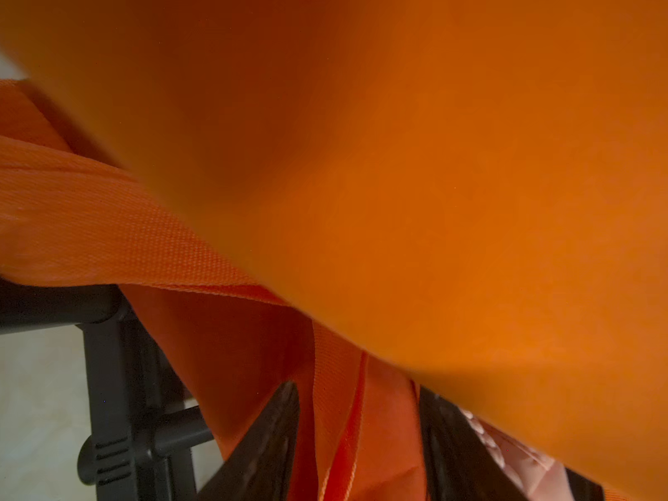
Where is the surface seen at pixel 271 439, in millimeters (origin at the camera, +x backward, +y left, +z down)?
(-72, 15, 43)

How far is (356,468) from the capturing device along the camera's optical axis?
0.125 meters

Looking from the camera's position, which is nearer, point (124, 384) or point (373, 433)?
point (373, 433)

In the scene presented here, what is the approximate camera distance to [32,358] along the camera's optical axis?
0.194 m

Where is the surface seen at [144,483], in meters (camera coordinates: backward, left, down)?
(-0.158, 0.098, 0.113)

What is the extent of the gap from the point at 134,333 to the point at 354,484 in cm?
13.9

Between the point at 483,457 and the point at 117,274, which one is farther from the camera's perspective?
the point at 117,274

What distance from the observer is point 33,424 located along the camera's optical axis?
18.9cm

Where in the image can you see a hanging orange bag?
[471, 173]

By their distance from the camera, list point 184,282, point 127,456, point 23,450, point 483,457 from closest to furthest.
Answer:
point 483,457 < point 184,282 < point 127,456 < point 23,450

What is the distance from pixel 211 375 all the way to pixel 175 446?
0.248 ft

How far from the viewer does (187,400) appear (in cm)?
19.3

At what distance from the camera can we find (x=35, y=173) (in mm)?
98

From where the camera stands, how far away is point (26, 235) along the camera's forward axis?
100mm

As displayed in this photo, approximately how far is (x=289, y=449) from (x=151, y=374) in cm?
12.2

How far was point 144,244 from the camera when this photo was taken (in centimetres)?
10.0

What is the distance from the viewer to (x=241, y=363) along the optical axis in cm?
12.7

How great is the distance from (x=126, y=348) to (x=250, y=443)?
0.134 m
